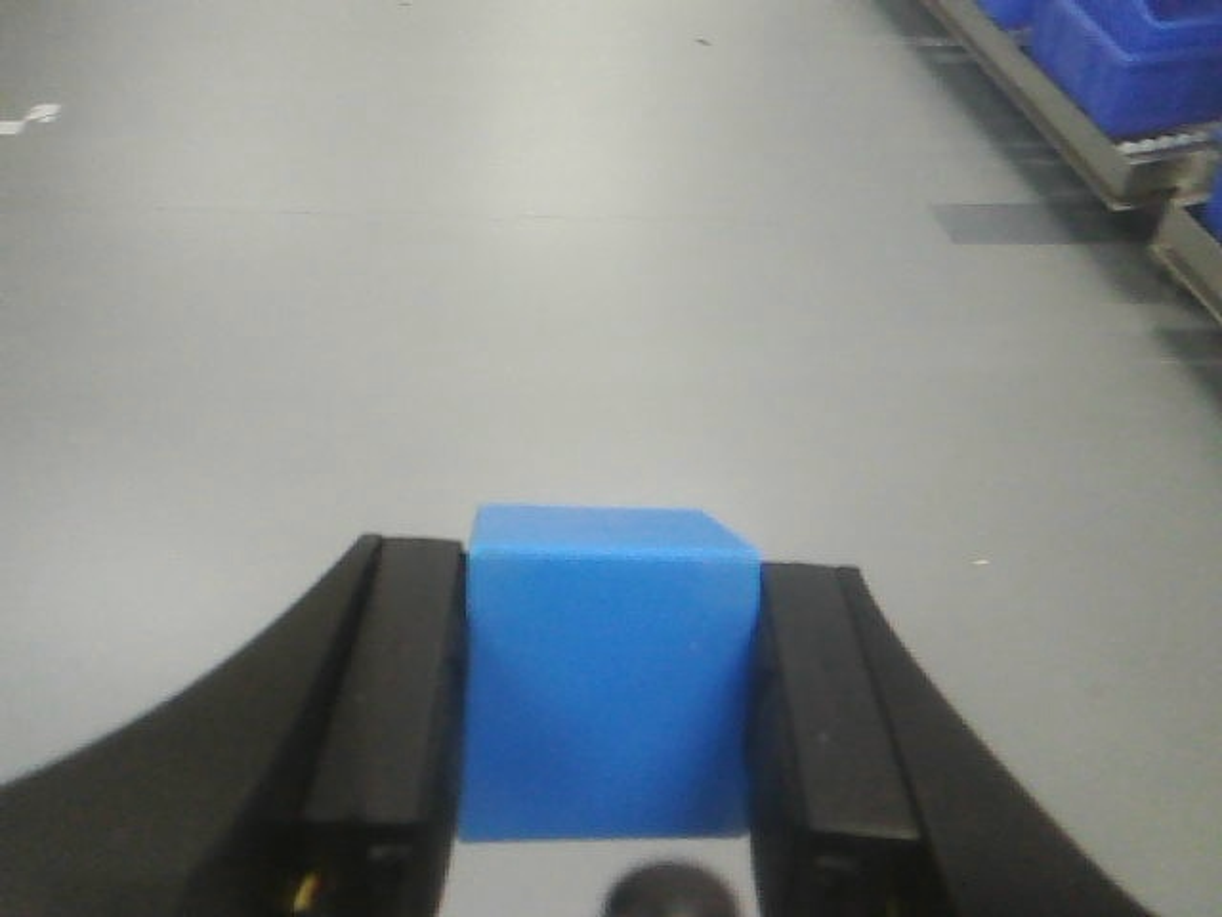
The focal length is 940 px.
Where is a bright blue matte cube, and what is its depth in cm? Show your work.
Pixel: (608, 677)
Opposite edges: (605, 838), (616, 509)
Size in the image = √((616 − 605)² + (838 − 509)²) = 329 px
Real size ≈ 4.1 cm
Distance from the camera = focal length × real size / size in the image = 940 × 4.1 / 329 = 11.7 cm
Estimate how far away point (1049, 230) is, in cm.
199.0
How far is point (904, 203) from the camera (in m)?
2.015
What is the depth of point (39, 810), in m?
0.061
